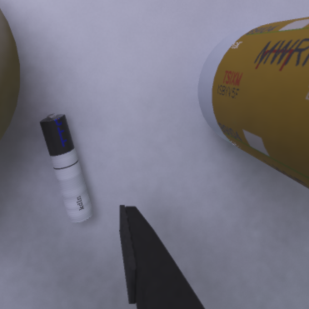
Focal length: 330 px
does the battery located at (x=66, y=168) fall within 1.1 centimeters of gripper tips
No.

